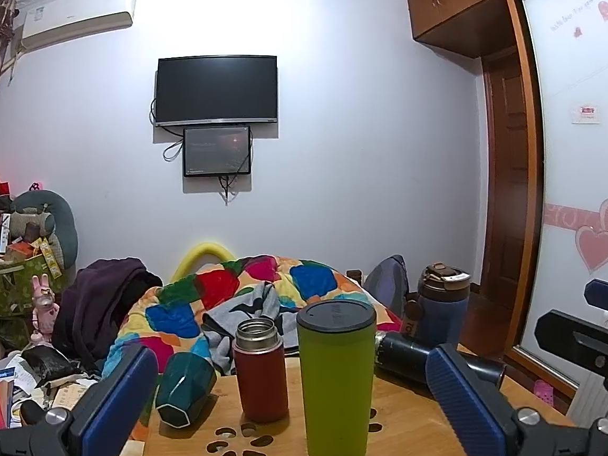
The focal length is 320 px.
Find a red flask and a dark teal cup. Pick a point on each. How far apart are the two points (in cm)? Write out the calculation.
Red flask: at (260, 370), depth ≈ 35.3 cm
Dark teal cup: at (185, 390), depth ≈ 36.1 cm
Difference across the image ≈ 10.2 cm
Depth difference = 36.1 − 35.3 = 0.8 cm
Distance = √(difference across the image² + depth difference²) = √(10.2² + 0.8²) = 10.2 cm
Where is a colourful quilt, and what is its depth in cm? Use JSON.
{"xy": [213, 293], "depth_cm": 98.9}
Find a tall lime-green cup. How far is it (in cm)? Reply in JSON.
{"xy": [335, 390], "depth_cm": 24.7}
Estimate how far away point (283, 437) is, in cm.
34.4
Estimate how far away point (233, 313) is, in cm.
87.7
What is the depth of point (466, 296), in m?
0.430
